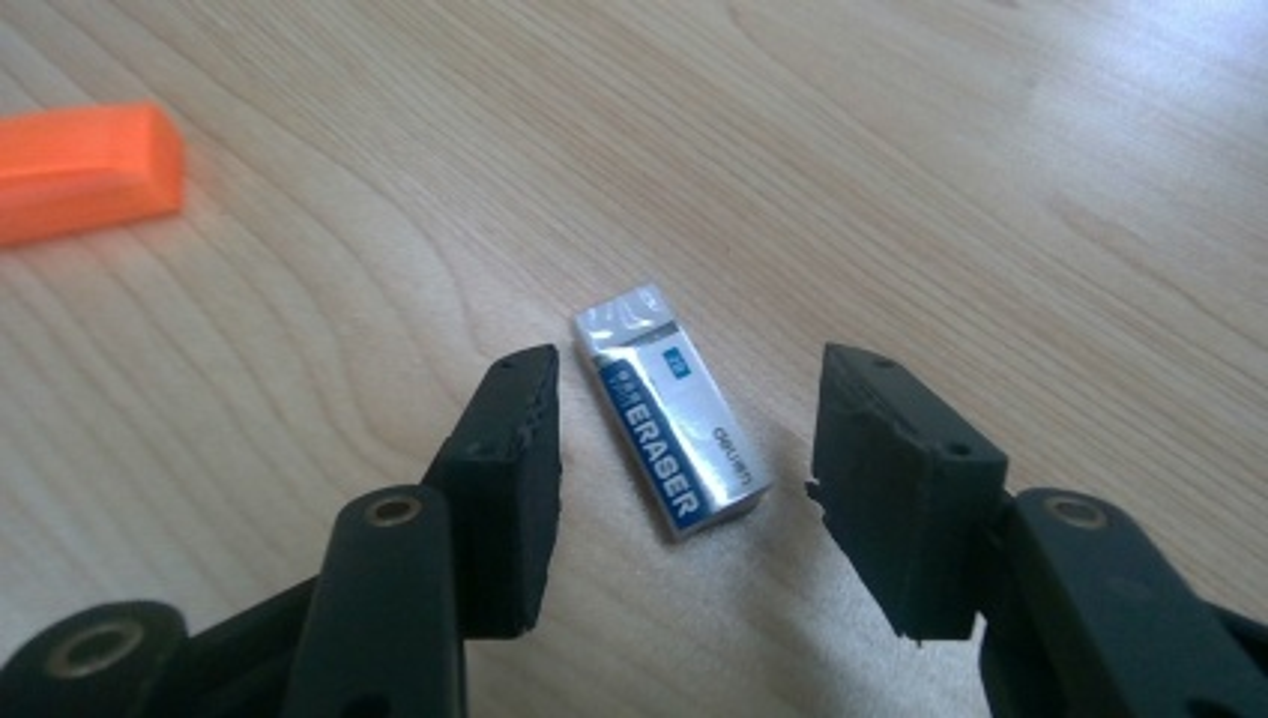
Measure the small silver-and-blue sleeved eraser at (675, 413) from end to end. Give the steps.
Actual size ≈ 4.4 cm
Endpoints: (617, 297), (727, 517)
Apparent size = √((727 − 617)² + (517 − 297)²) = 246 px
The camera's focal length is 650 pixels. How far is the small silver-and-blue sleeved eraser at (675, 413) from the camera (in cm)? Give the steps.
Distance from the camera = focal length × actual size / apparent size = 650 × 4.4 / 246 = 11.6 cm
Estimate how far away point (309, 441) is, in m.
0.121
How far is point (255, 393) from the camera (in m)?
0.124
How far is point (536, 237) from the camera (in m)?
0.139
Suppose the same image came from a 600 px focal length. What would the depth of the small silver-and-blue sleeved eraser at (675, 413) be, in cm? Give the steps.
Distance from the camera = focal length × actual size / apparent size = 600 × 4.4 / 246 = 10.7 cm
